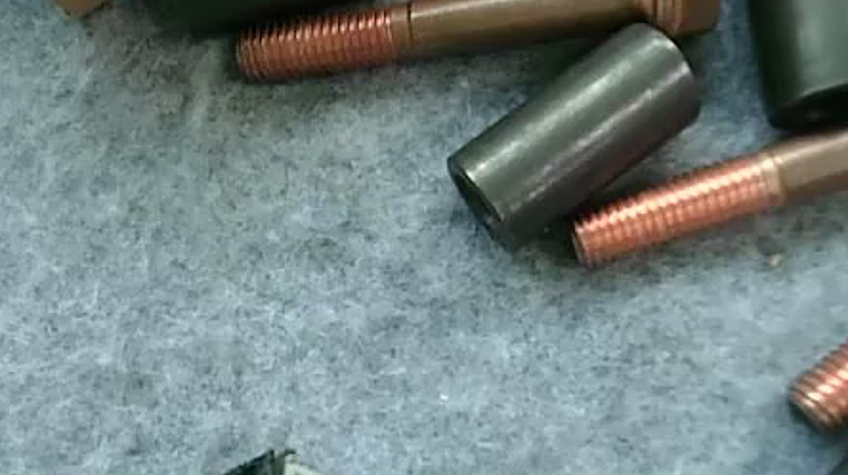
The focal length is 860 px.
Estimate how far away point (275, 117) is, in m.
0.148
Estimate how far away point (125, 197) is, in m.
0.152
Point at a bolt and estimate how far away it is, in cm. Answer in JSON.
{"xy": [484, 18], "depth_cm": 13.4}
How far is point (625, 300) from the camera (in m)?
0.134
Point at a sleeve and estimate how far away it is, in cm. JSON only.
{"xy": [577, 134], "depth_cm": 12.3}
